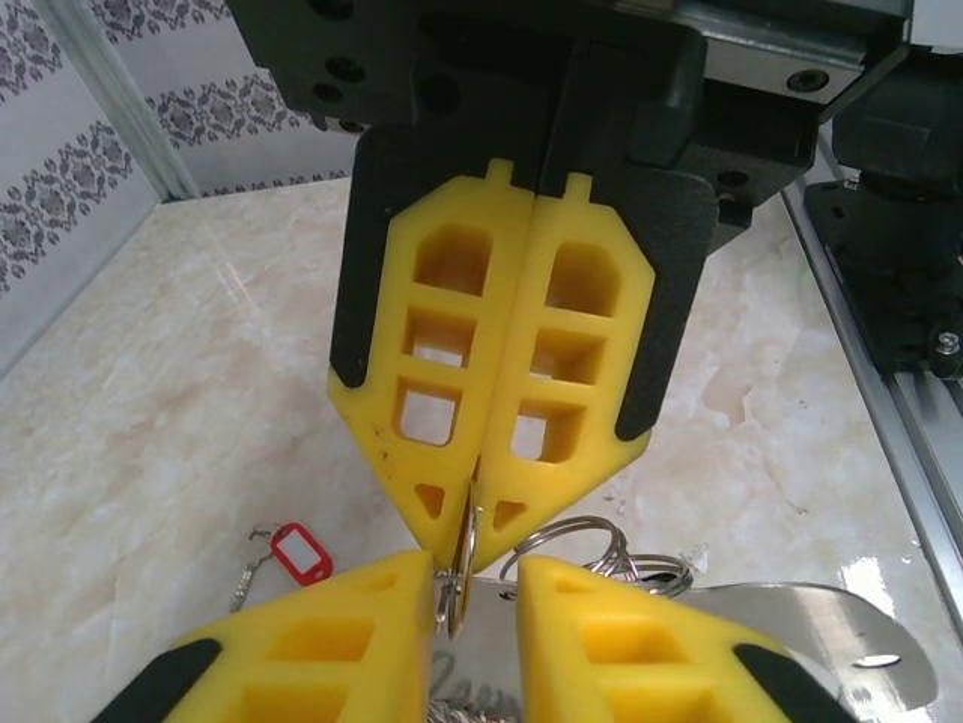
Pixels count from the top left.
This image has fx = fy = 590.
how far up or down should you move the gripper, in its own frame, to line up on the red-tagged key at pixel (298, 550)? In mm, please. Down 180 mm
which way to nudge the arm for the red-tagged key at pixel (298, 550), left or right Left
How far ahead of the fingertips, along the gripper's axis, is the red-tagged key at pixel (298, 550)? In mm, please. 197 mm
